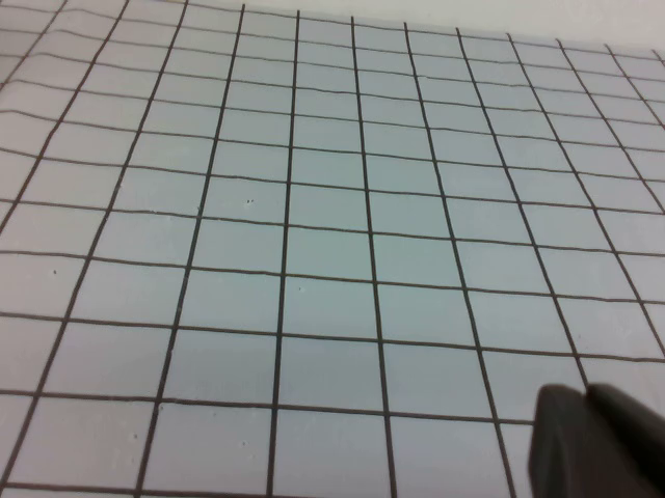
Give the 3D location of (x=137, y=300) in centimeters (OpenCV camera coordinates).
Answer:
(-9.5, 1.9, 31.2)

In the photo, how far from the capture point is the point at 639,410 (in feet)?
0.338

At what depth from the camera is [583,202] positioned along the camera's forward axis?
0.422 meters

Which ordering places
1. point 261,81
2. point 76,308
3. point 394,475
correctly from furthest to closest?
point 261,81 → point 76,308 → point 394,475

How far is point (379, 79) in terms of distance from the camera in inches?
19.96

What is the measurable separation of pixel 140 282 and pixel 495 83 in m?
0.349

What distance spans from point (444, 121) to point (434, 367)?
0.232 metres

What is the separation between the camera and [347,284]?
339 millimetres

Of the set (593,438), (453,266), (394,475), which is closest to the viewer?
(593,438)

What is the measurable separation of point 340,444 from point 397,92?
0.313 m

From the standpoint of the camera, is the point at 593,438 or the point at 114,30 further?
the point at 114,30

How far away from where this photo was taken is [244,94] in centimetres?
46.4

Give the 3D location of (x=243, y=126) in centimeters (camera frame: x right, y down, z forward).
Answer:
(-6.0, -9.4, 43.5)

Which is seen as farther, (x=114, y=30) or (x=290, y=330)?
(x=114, y=30)

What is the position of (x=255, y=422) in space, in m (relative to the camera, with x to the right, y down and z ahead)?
(-0.033, 0.069, 0.273)

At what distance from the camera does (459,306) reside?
338 mm

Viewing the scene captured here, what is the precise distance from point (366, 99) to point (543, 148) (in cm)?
13.7

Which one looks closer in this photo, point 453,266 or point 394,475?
point 394,475

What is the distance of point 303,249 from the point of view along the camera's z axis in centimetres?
35.5

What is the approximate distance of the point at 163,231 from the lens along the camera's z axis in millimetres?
349

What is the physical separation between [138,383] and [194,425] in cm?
3.3

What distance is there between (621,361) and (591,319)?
2.9 centimetres

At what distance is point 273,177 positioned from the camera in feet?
1.305
